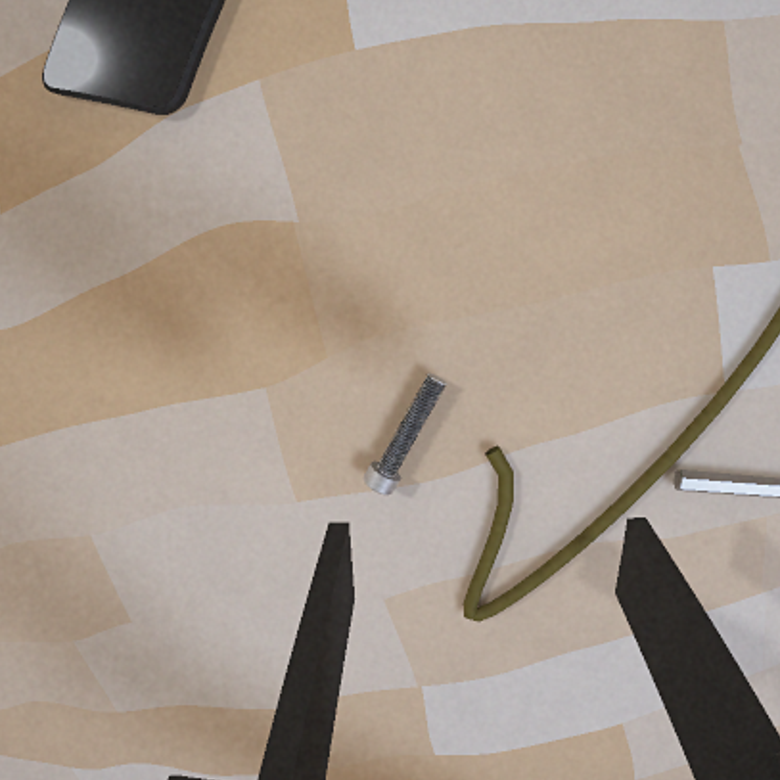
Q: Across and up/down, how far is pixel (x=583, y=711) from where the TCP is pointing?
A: The alignment correction needed for pixel (x=583, y=711) in the gripper's own frame is 5.9cm to the right and 14.5cm down.
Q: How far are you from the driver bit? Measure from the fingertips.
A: Measured from the fingertips, the driver bit is 14.2cm away.
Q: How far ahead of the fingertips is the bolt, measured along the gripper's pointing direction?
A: The axial distance from the jaws to the bolt is 8.2cm.
